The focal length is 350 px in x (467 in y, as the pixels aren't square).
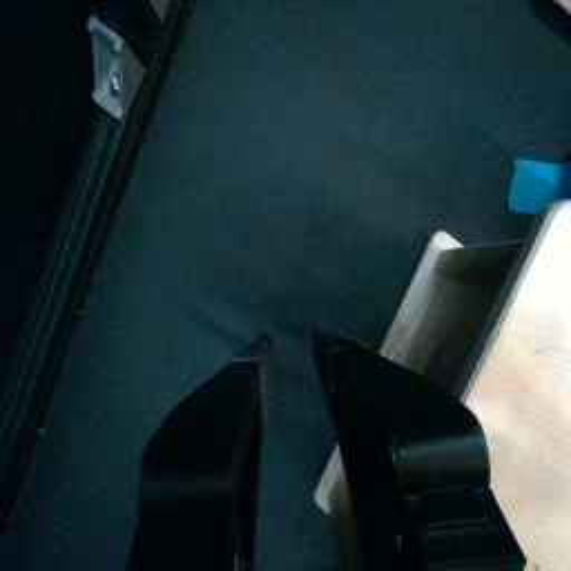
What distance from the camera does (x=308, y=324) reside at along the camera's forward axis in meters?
0.317

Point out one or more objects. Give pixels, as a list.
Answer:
- box [458,293]

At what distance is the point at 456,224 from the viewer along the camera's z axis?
1.013 feet

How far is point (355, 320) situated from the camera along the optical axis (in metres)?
0.316

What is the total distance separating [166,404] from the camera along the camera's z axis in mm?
324

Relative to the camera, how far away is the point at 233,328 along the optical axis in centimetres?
31.9
